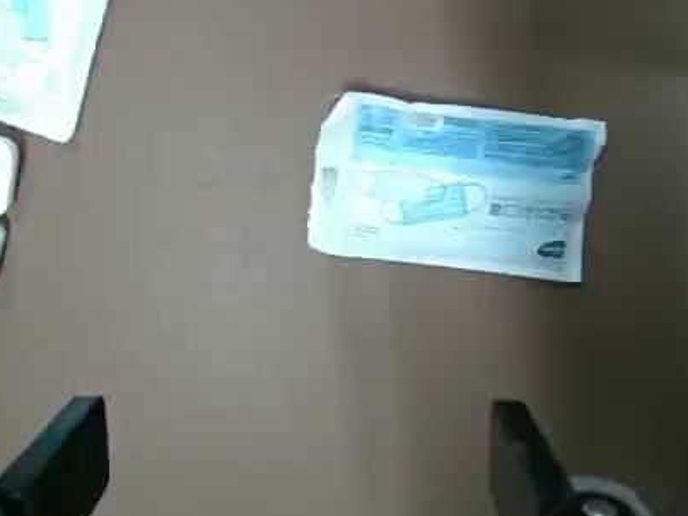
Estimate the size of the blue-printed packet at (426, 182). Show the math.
Actual span ≈ 24.1 cm
Edges: (315, 170), (590, 202)
Span in the image = √((590 − 315)² + (202 − 170)²) = 277 px
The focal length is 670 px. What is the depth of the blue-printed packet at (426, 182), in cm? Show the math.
Depth = focal length × actual span ÷ span in the image = 670 × 24.1 ÷ 277 = 58.3 cm
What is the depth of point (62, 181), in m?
0.600
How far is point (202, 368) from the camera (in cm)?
63.1
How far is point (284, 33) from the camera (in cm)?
56.5
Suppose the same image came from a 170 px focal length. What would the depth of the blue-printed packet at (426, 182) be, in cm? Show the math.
Depth = focal length × actual span ÷ span in the image = 170 × 24.1 ÷ 277 = 14.8 cm
